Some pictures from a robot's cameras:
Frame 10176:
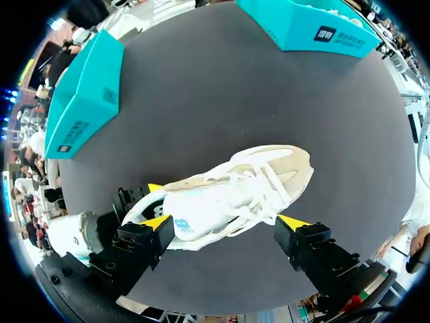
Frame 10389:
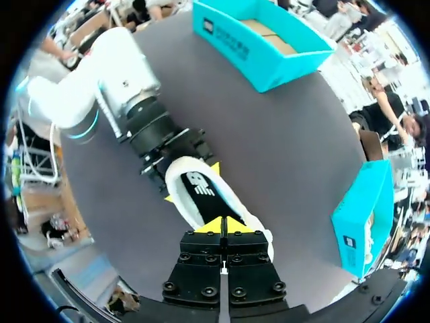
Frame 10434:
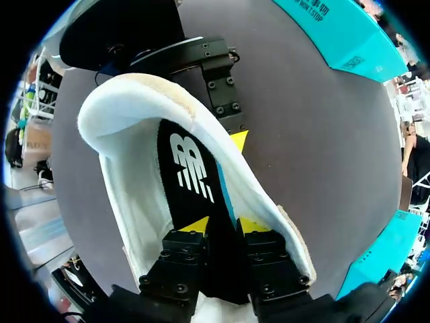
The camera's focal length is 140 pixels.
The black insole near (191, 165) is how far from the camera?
11.3 cm.
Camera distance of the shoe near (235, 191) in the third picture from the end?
It's 15.0 cm away.
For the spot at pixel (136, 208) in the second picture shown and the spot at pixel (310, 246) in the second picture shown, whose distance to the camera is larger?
The spot at pixel (310, 246) in the second picture shown is farther.
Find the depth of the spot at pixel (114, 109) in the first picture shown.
Roughly 24.0 cm from the viewpoint.
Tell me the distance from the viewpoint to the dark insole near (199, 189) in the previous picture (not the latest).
Roughly 25.5 cm.
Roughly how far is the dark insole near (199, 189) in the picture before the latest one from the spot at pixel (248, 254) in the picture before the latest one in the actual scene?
Roughly 19.0 cm.
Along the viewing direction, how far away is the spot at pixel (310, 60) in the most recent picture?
About 14.8 cm.
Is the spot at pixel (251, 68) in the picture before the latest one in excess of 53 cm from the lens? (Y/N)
N
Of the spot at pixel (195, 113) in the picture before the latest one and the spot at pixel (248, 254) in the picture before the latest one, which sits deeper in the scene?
The spot at pixel (195, 113) in the picture before the latest one is further away.
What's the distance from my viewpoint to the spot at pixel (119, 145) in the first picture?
Estimated at 26.1 cm.
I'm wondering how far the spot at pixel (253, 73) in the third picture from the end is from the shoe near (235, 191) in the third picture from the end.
Roughly 22.7 cm in a straight line.
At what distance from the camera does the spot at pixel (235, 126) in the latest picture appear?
Maybe 9.8 cm.
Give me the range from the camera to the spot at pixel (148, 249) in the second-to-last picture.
26.5 cm or so.
